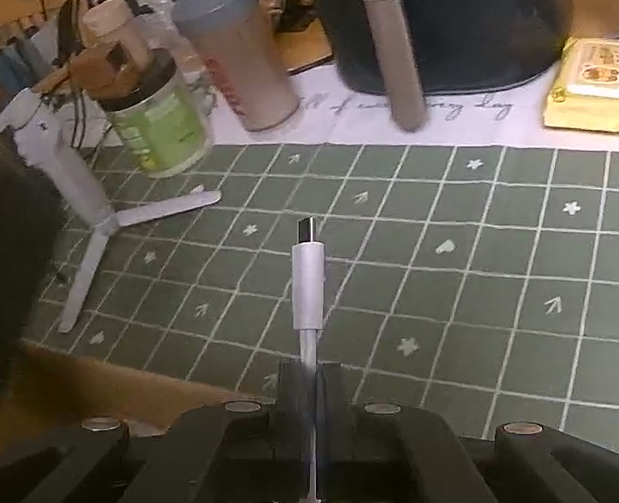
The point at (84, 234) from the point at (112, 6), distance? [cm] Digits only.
25.6
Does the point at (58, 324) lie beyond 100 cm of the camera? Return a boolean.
false
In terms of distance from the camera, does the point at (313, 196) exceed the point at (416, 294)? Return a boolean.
true
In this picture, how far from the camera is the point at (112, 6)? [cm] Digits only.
63.4
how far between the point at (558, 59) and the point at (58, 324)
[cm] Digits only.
57.5
